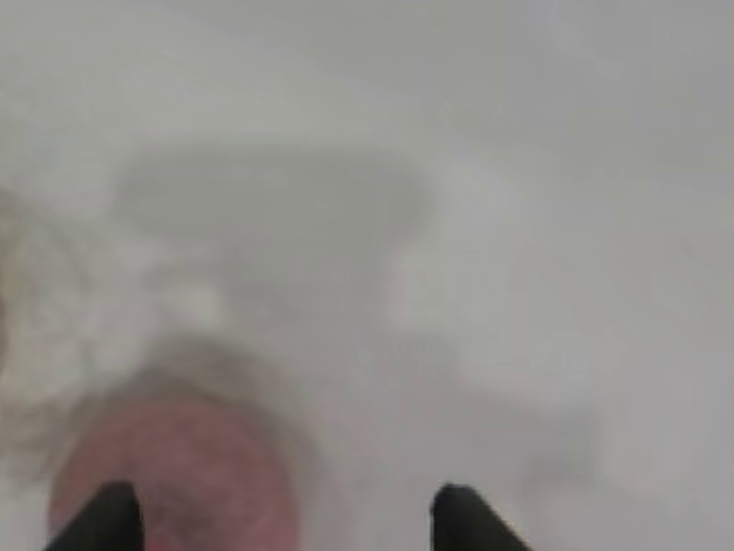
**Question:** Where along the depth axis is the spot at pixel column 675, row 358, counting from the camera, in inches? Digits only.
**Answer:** 11.4

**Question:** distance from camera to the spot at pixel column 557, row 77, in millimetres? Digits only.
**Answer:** 286

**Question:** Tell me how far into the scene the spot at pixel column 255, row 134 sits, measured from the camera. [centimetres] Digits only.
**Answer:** 27.9

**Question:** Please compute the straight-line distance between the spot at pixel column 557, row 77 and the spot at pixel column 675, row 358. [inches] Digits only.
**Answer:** 3.4

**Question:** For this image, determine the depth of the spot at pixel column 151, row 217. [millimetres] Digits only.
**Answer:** 277

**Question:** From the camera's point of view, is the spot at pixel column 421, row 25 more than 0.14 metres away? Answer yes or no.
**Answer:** yes

